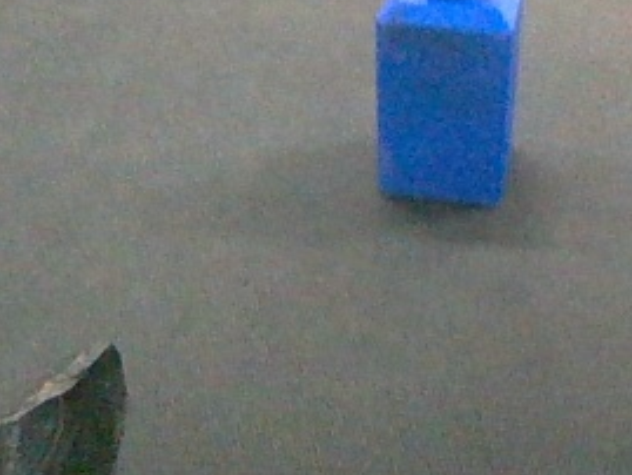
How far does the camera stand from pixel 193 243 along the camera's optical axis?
340mm

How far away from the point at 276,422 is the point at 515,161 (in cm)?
15.6

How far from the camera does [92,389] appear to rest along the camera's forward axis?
0.320 ft

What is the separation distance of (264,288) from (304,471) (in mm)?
76

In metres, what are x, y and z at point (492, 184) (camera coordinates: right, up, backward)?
(0.064, 0.019, -0.341)

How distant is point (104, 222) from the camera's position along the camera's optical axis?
13.93 inches

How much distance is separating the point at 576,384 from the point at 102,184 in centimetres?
19.8

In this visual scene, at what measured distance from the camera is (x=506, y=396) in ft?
0.890

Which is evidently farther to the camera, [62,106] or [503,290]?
[62,106]

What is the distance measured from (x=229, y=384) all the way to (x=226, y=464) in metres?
0.028

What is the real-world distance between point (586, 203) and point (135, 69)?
22.8cm

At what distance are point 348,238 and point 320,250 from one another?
1.1 centimetres

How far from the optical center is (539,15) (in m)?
0.491

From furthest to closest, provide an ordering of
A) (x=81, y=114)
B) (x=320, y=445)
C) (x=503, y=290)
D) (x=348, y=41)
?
(x=348, y=41) → (x=81, y=114) → (x=503, y=290) → (x=320, y=445)

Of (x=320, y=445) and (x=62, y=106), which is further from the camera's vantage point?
(x=62, y=106)

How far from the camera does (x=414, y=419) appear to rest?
0.268m

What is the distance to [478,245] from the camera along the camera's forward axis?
12.91 inches

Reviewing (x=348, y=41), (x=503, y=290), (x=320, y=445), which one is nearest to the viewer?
(x=320, y=445)

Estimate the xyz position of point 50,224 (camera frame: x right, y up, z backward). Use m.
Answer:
(-0.094, 0.005, -0.355)

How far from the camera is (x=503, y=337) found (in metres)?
0.290

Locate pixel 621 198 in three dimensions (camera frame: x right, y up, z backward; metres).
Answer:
(0.114, 0.014, -0.345)

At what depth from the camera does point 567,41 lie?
463mm
